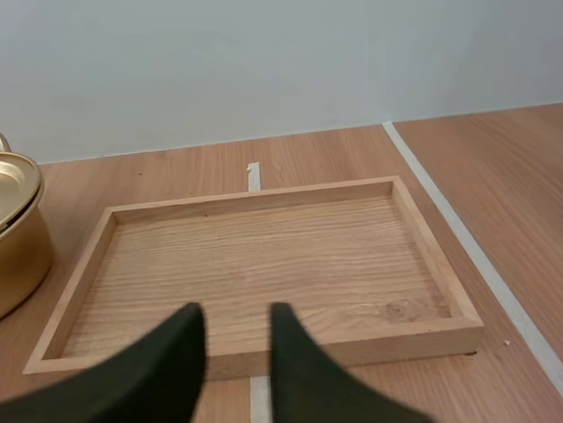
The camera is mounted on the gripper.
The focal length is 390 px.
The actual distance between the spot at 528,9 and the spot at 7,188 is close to 52.4 centimeters.
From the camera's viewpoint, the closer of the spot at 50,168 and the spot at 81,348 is the spot at 81,348.
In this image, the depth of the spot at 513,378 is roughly 21.3 centimeters.
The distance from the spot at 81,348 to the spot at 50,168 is 30.1 centimeters.
